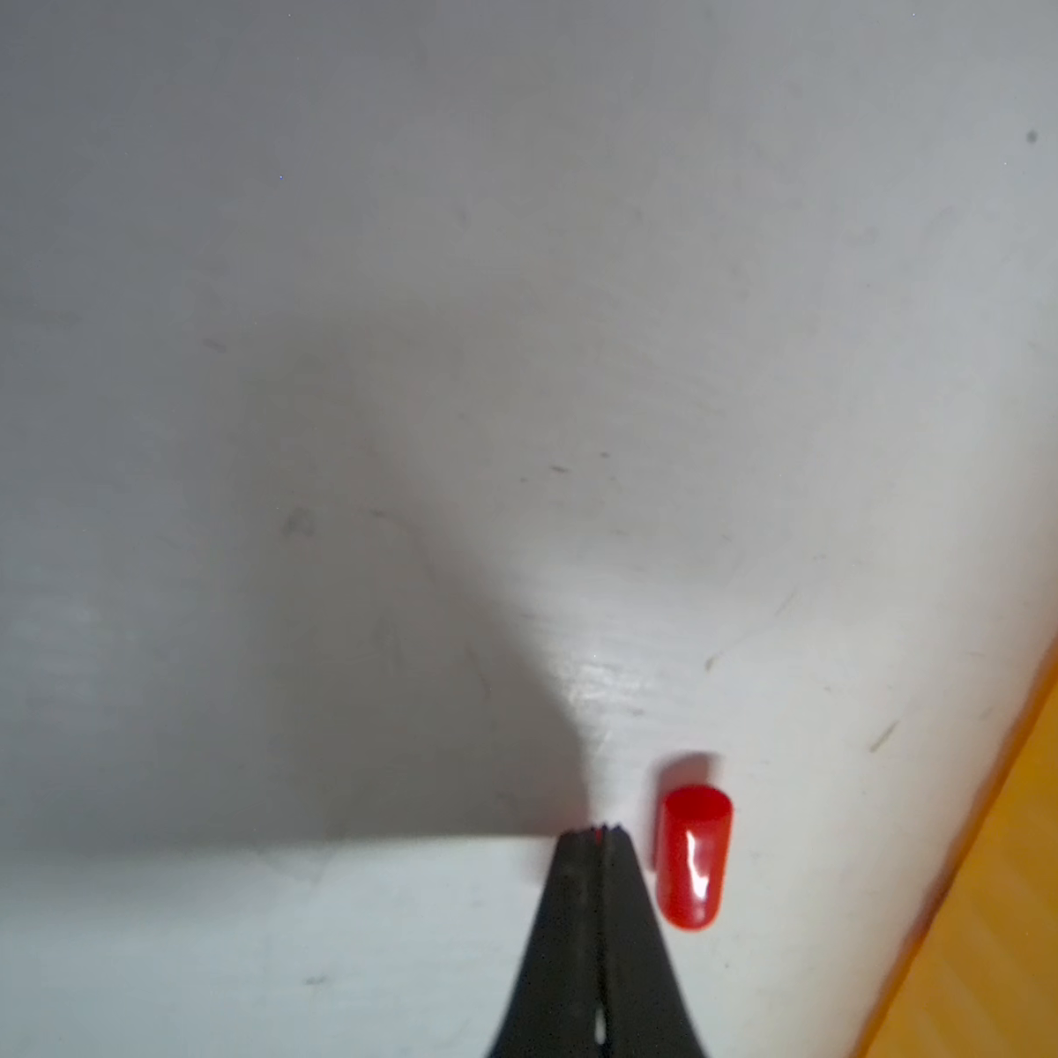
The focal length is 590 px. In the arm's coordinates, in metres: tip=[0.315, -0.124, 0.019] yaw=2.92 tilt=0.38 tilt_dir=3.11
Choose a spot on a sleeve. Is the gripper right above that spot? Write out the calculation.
Sleeve: at (694, 857)
Where the gripper would land: (582, 818)
Offset right in the image ≈ 0.018 m
Offset up in the image ≈ -0.007 m
Image right, in the arm's axes = (cos(yaw), sin(yaw)) = (cos(2.92), sin(2.92)) = (-0.976, 0.220)
Image up, in the arm's axes = (-sin(yaw), cos(yaw)) = (-0.220, -0.976)
Move = offset right × image right + offset up × image up = 0.018 × (-0.976, 0.220) + (-0.007) × (-0.220, -0.976) = (-0.016, 0.011) m
New position = tip + move = (0.315, -0.124) + (-0.016, 0.011) = (0.299, -0.113) m
Distance to move = √((-0.016)² + 0.011²) = 0.019 m
Lined up (within 0.02 m)? 0.019 < 0.02, so yes
